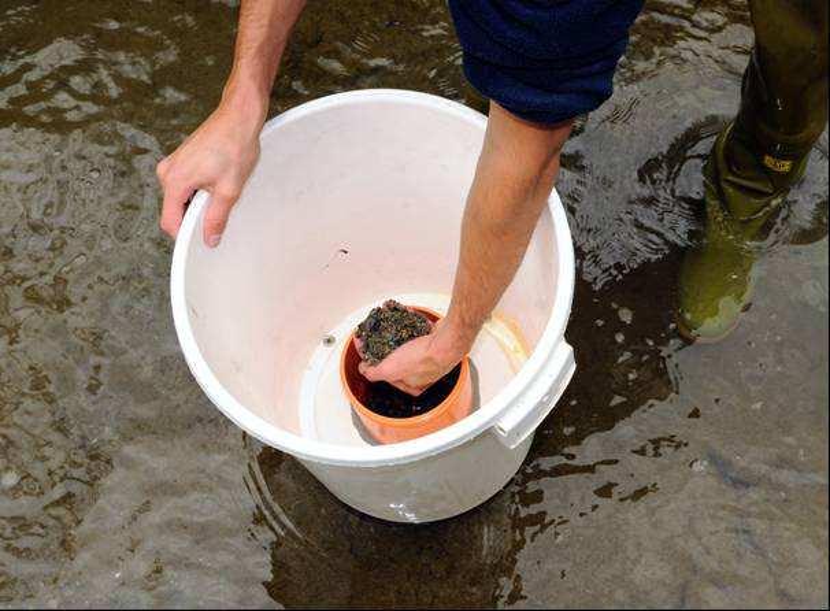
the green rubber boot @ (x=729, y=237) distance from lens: 155.0 centimeters
